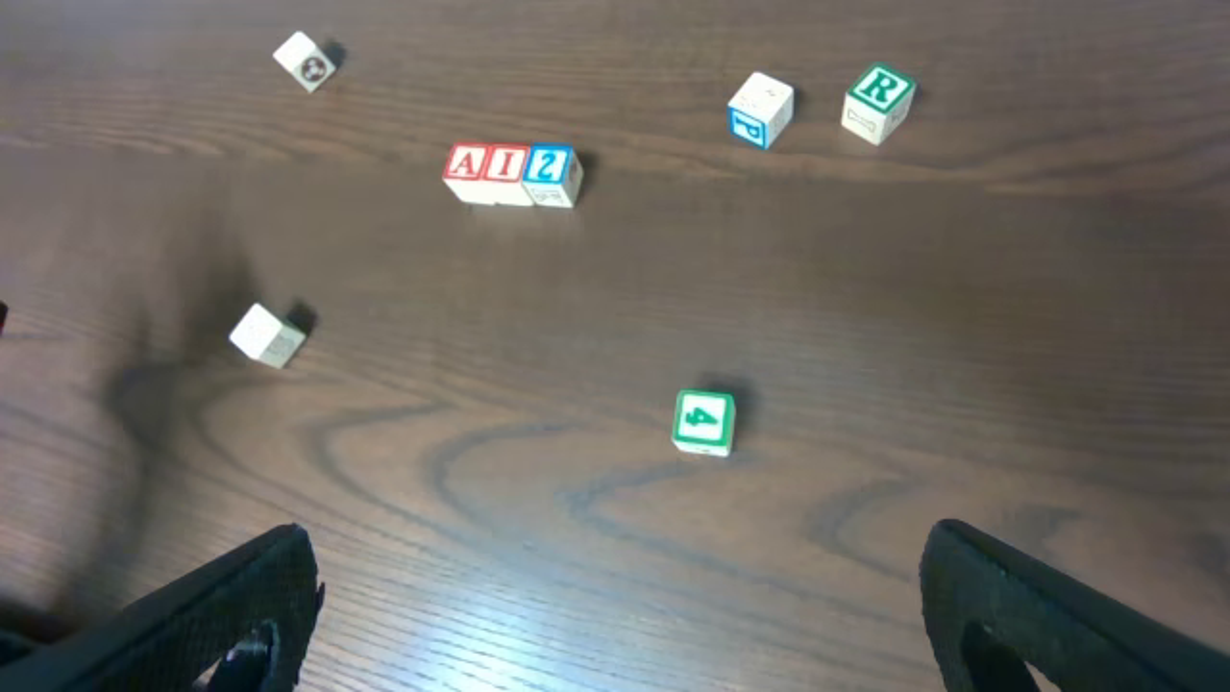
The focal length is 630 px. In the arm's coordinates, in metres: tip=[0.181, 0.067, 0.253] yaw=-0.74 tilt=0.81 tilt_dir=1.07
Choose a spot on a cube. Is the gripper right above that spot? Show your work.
Cube: pixel (702, 433)
Spot straight below the gripper: (731, 573)
Offset right in the picture ≈ -0.010 m
Offset up in the picture ≈ 0.071 m
Picture right, in the arm's axes = (cos(yaw), sin(yaw)) = (cos(-0.74), sin(-0.74)) = (0.738, -0.674)
Picture up, in the arm's axes = (-sin(yaw), cos(yaw)) = (0.674, 0.738)
Move = offset right · picture right + offset up · picture up = -0.010 · (0.738, -0.674) + 0.071 · (0.674, 0.738) = (0.040, 0.059) m
Target = tip + move = (0.181, 0.067) + (0.040, 0.059) = (0.221, 0.126) m
Distance to move = √(0.040² + 0.059²) = 0.071 m
Lined up (within 0.02 m)? 0.071 ≥ 0.02, so no
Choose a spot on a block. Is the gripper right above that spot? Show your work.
Block: pixel (877, 97)
Spot straight below the gripper: (731, 573)
Offset right in the picture ≈ 0.106 m
Offset up in the picture ≈ 0.270 m
Picture right, in the arm's axes = (cos(yaw), sin(yaw)) = (cos(-0.74), sin(-0.74)) = (0.738, -0.674)
Picture up, in the arm's axes = (-sin(yaw), cos(yaw)) = (0.674, 0.738)
Move = offset right · picture right + offset up · picture up = 0.106 · (0.738, -0.674) + 0.270 · (0.674, 0.738) = (0.260, 0.128) m
Target = tip + move = (0.181, 0.067) + (0.260, 0.128) = (0.441, 0.195) m
Distance to move = √(0.260² + 0.128²) = 0.290 m
Lined up (within 0.02 m)? 0.290 ≥ 0.02, so no
